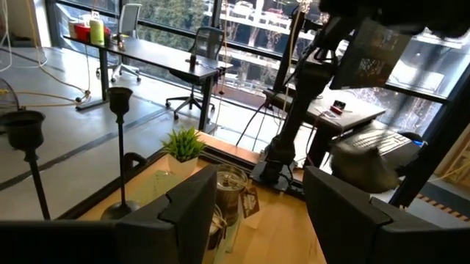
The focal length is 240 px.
lateral correction for the can @ column 232, row 179: Left
measured fingertip distance to the brown tag: 0.331 m
forward TCP travel left to the can @ column 232, row 179: 0.279 m
